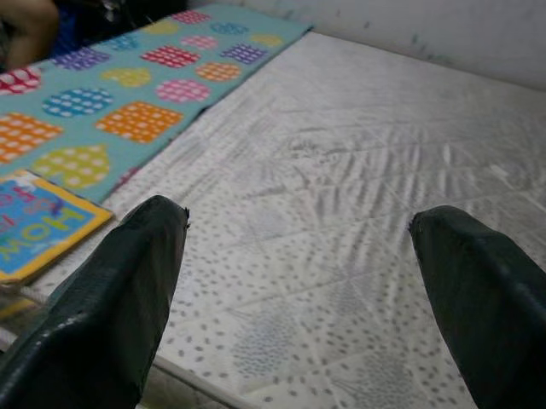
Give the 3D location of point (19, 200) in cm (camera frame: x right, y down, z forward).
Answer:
(-36.6, 0.0, 49.9)

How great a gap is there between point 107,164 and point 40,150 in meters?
0.12

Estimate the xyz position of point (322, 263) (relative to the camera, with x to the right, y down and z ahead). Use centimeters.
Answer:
(6.8, 8.9, 49.4)

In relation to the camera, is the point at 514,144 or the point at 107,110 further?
the point at 514,144

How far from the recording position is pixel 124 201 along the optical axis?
21.25 inches

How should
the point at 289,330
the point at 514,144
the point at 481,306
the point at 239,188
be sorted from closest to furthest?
the point at 481,306
the point at 289,330
the point at 239,188
the point at 514,144

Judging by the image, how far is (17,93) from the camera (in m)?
0.73

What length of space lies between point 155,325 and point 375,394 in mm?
368

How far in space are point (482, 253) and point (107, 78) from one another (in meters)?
0.93

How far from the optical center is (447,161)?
0.75 m

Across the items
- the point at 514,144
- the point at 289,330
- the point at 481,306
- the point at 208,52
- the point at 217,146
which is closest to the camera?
the point at 481,306

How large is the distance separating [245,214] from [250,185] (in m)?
0.07

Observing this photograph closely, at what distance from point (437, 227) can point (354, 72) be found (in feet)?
3.57

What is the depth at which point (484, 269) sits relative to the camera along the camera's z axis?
0.07m

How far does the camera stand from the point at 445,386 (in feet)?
1.27

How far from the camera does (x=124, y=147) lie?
2.085 feet

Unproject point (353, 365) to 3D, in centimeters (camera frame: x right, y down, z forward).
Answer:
(8.9, 18.5, 39.0)

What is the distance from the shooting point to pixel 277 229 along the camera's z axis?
53.2 centimetres

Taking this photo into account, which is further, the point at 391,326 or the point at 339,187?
the point at 339,187

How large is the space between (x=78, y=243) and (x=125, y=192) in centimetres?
11.6

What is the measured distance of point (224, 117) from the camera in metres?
0.77

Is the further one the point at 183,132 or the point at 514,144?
the point at 514,144

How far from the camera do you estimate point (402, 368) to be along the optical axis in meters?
0.40
